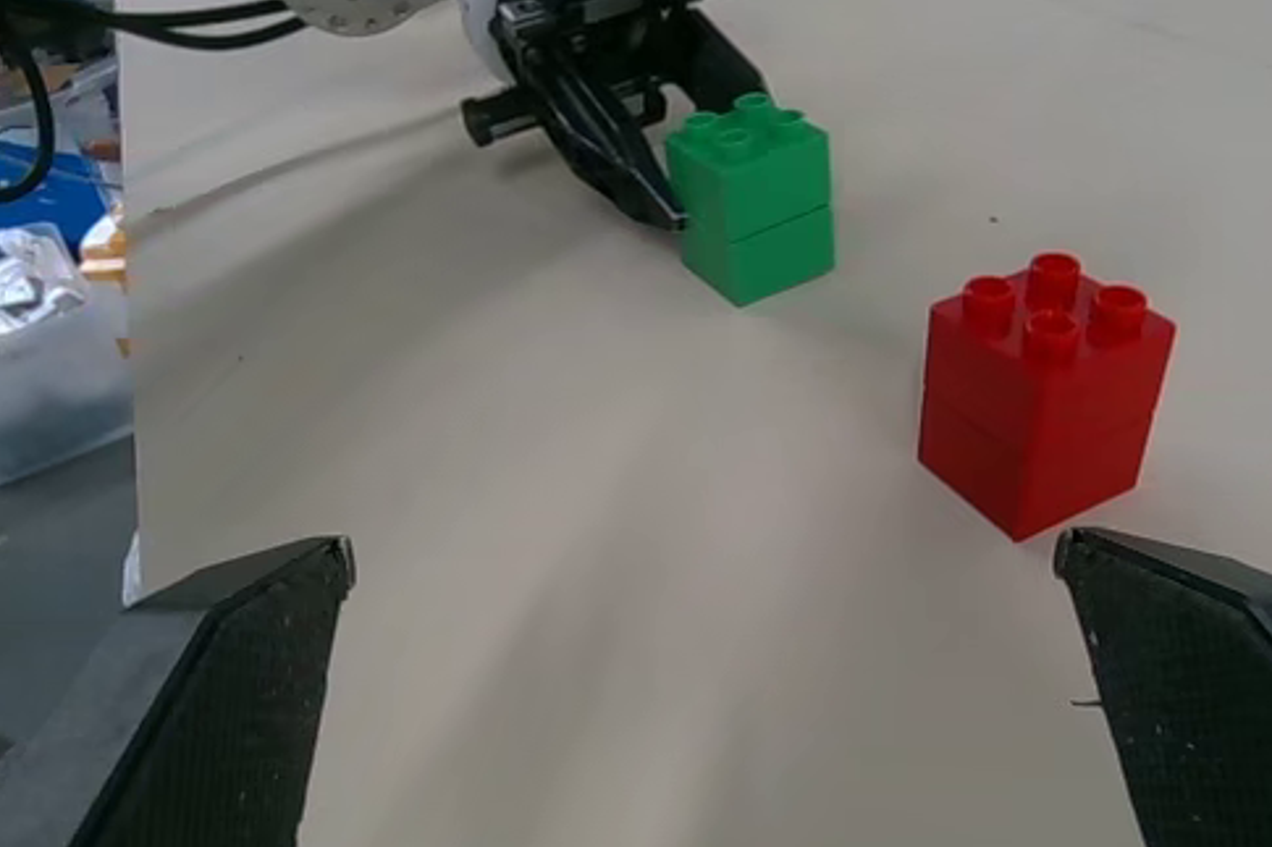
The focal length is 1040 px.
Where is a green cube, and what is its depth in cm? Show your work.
Pixel: (748, 268)
Opposite edges: (692, 271), (832, 247)
Span in the image = √((832 - 692)² + (271 - 247)²) = 142 px
Physical span ≈ 3.8 cm
Distance = focal length × physical span / span in the image = 1040 × 3.8 / 142 = 27.8 cm
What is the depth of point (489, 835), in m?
0.156
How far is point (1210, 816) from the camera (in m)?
0.077
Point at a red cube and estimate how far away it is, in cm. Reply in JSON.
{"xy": [1047, 360], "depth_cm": 17.6}
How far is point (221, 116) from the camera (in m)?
0.425
